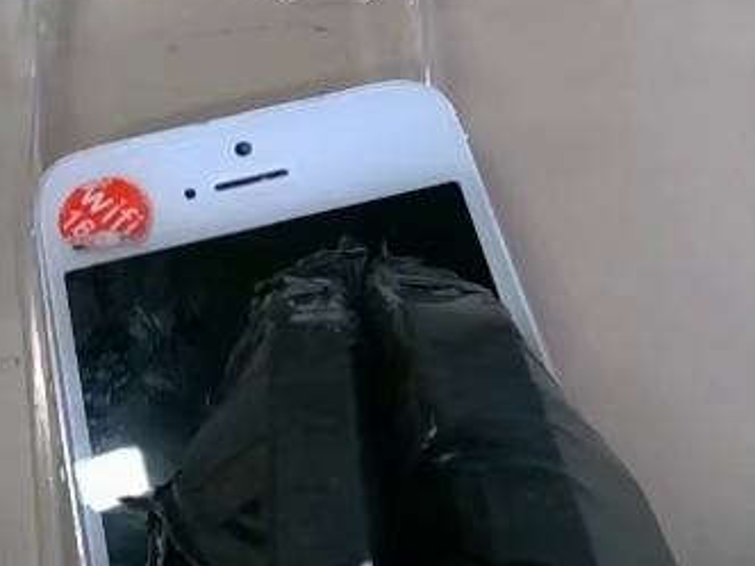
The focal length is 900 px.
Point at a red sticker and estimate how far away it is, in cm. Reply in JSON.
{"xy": [108, 210], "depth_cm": 11.3}
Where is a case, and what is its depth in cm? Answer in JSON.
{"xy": [169, 17], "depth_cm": 12.8}
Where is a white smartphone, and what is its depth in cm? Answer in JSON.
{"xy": [164, 228], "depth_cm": 11.2}
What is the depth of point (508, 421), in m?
0.063
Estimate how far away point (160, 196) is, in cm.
11.3
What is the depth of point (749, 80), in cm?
12.3
